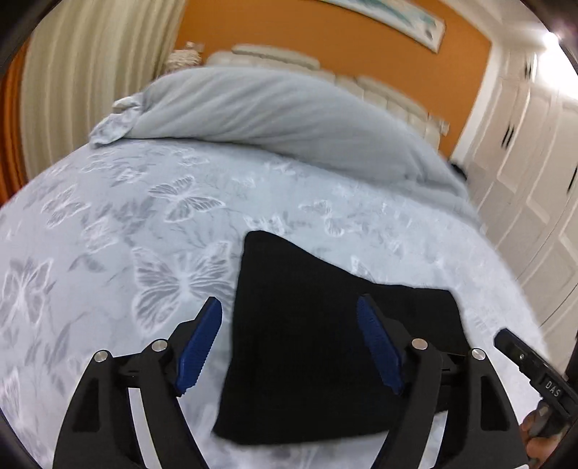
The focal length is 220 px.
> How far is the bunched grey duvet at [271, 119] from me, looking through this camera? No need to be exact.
54cm
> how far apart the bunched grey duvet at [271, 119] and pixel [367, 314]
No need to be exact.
58cm
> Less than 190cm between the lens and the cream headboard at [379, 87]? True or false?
true
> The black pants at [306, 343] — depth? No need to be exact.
18cm
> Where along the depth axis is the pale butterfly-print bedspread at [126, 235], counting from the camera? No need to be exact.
26cm
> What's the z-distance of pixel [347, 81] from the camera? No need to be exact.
120cm
